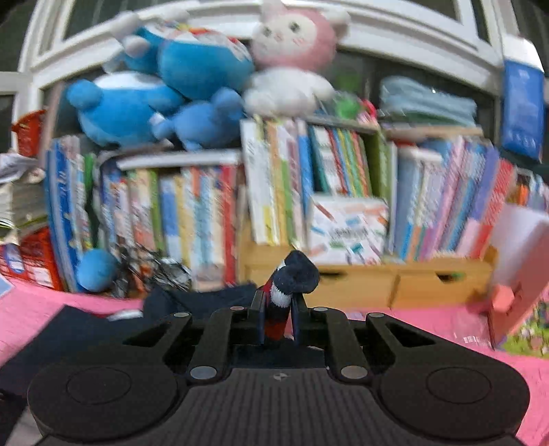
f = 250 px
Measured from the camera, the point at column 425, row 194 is 35.1 cm away.
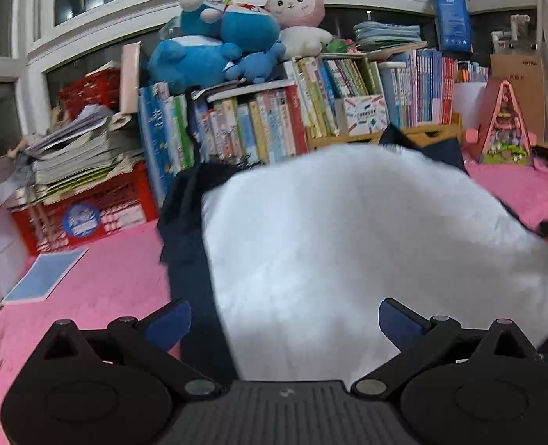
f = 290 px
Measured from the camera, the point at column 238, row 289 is 26.2 cm away.
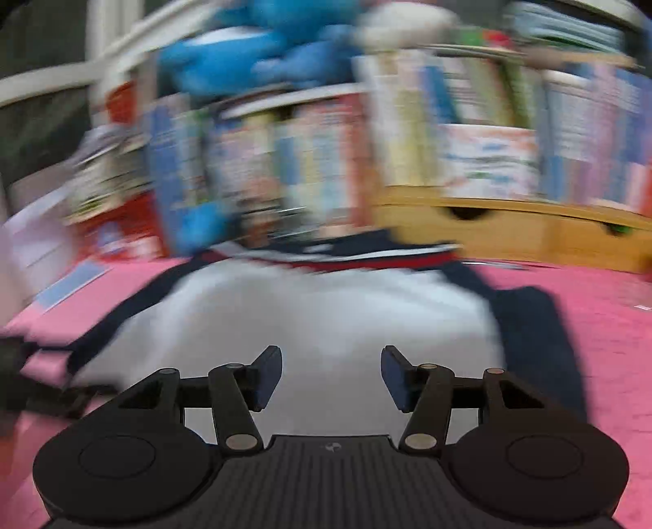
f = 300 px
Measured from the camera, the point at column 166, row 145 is 35.6 cm away.
